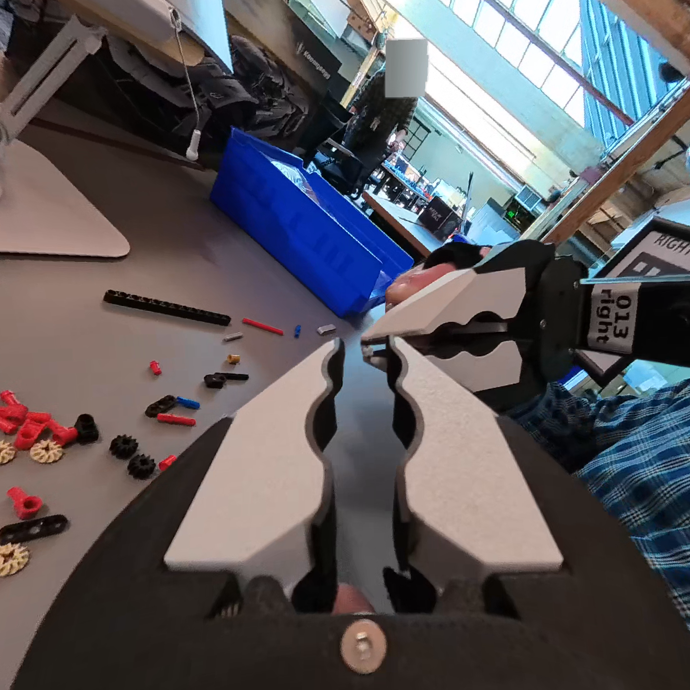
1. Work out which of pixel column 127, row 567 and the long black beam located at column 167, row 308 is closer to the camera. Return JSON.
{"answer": "pixel column 127, row 567"}
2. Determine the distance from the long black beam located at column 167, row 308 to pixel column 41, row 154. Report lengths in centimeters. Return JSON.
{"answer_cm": 21.8}
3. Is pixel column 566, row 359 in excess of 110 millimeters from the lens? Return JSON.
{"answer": true}
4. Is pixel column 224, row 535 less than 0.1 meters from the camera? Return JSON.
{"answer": true}
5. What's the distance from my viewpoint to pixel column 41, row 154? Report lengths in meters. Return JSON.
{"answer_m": 0.404}
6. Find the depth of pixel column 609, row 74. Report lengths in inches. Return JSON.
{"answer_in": 187.1}
